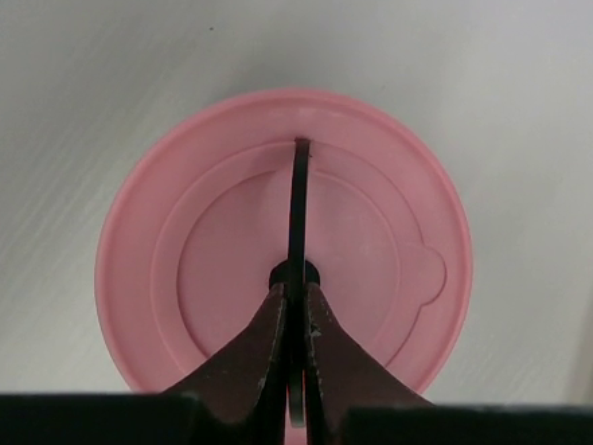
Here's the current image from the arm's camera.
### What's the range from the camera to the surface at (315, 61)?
about 245 millimeters

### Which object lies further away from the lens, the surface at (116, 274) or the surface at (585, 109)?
the surface at (585, 109)

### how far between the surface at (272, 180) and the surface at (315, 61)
about 102 millimeters

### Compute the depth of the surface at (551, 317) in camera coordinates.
about 276 millimeters

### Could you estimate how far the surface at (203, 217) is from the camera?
about 163 millimeters

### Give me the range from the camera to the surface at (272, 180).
about 167 millimeters

